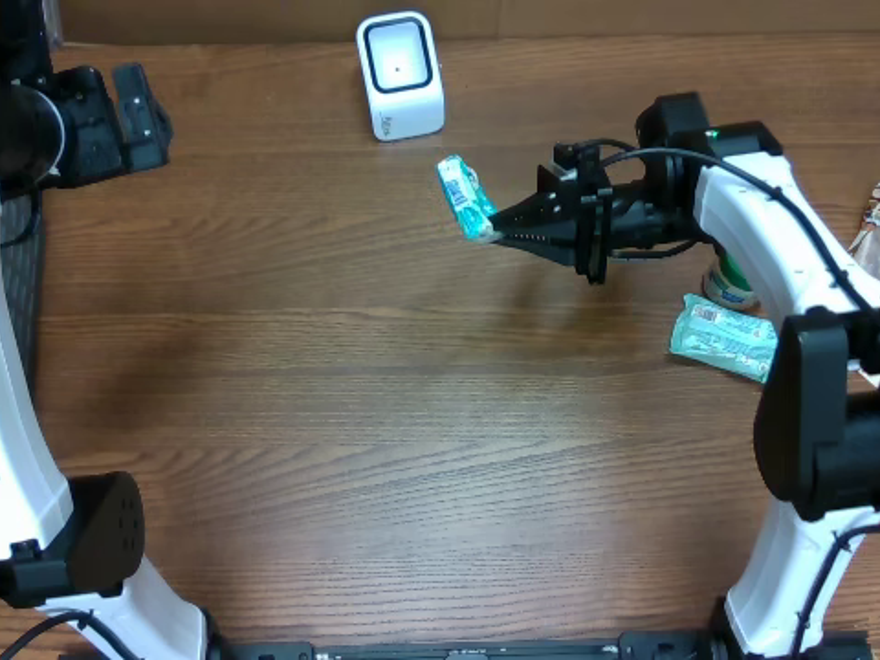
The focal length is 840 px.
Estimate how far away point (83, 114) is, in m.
0.519
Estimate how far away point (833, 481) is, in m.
0.508
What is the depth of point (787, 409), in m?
0.510
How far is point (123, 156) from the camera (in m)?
0.523
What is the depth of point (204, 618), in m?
0.688
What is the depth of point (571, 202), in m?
0.719
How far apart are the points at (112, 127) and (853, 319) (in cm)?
46.6
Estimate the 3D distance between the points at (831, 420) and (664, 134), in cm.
33.0
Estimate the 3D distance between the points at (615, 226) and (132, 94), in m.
0.396
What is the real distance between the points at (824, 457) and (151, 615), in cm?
45.7
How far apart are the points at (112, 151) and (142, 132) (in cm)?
2.7
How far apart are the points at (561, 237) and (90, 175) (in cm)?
37.5
